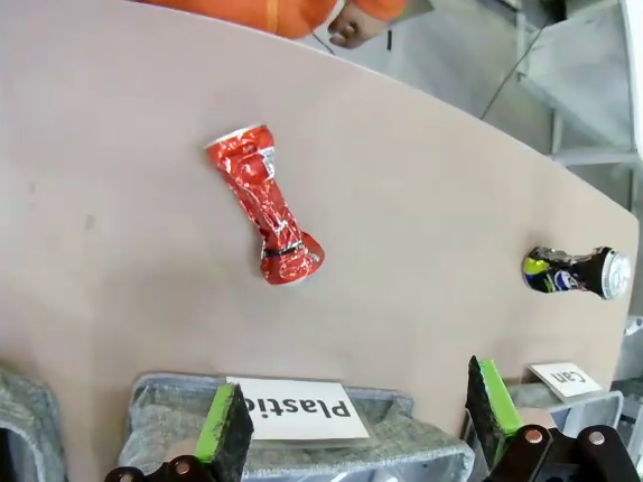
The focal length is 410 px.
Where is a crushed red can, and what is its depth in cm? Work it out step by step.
Position in the image: (241, 154)
Opposite edges: (234, 132), (301, 278)
Span in the image = √((301 − 234)² + (278 − 132)²) = 161 px
Real span ≈ 11.6 cm
Distance = focal length × real span / span in the image = 410 × 11.6 / 161 = 29.5 cm
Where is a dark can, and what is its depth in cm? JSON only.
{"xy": [603, 271], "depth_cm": 36.1}
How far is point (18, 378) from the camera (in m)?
0.247
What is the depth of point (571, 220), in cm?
50.7
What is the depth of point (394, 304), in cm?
39.4
